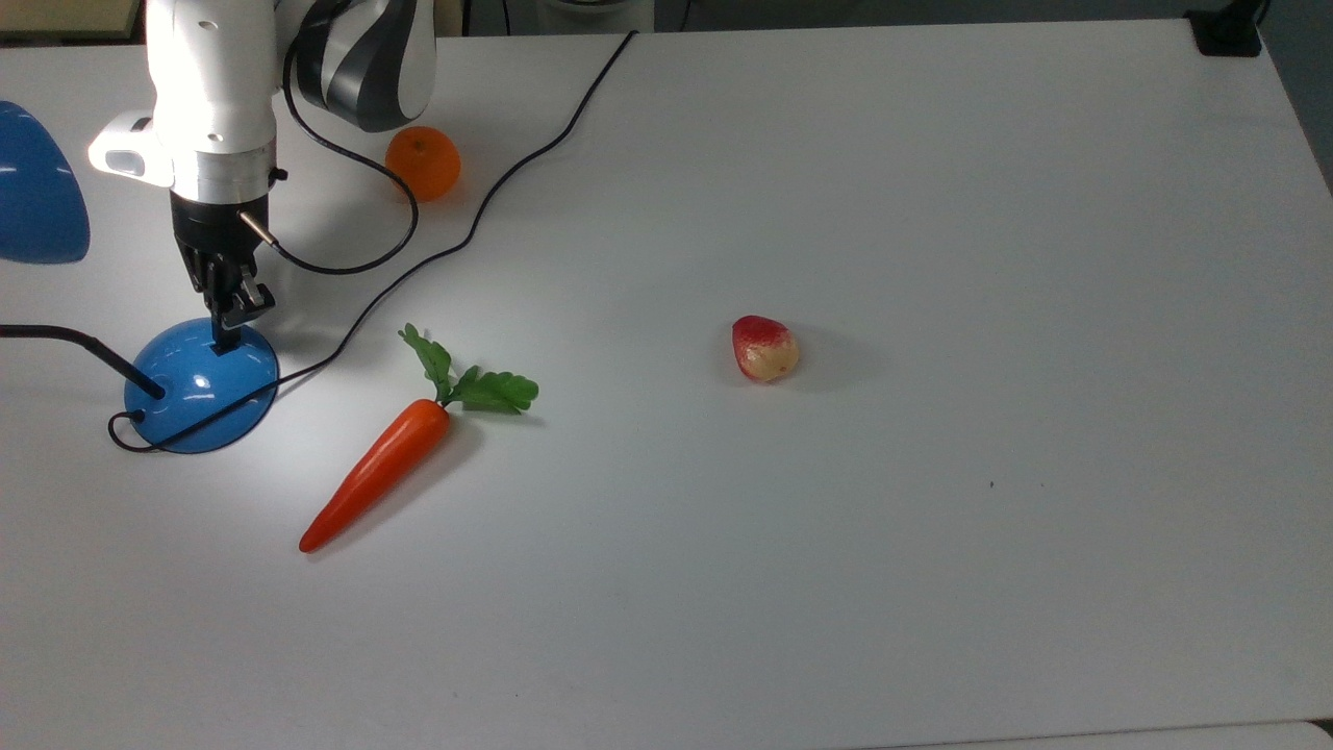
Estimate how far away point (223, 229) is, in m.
0.76
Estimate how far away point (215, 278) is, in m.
0.80
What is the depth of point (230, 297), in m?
0.83
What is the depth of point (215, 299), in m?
0.82
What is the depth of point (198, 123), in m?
0.69
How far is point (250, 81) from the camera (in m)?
0.68
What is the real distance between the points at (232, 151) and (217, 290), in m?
0.15
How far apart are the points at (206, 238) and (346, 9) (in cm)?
21.7
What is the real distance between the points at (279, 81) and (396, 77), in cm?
10.2
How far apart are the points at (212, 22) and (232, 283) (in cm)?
23.6
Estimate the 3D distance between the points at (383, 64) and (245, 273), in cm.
22.4
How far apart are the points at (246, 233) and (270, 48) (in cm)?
16.1
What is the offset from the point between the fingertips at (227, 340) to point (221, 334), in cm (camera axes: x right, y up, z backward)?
0.3, 0.4, 1.9
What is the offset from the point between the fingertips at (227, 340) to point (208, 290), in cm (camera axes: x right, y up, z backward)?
0.6, 4.3, 4.8
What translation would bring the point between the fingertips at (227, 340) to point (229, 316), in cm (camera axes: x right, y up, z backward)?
2.8, 1.9, 5.6
